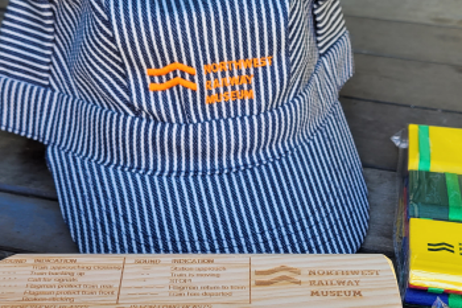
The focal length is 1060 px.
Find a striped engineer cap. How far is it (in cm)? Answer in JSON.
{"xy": [186, 87], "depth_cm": 49.9}
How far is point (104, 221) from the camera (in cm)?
51.4
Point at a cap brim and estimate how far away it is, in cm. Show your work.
Pixel: (222, 202)
Endpoints: (61, 208), (364, 194)
Size in the image = sqrt((364 - 61)^2 + (208 - 194)^2) = 303 px
Actual size ≈ 14.7 cm
Distance from the camera = focal length * actual size / size in the image = 1060 * 14.7 / 303 = 51.4 cm
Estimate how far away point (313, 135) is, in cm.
54.2
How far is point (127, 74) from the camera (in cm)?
50.0
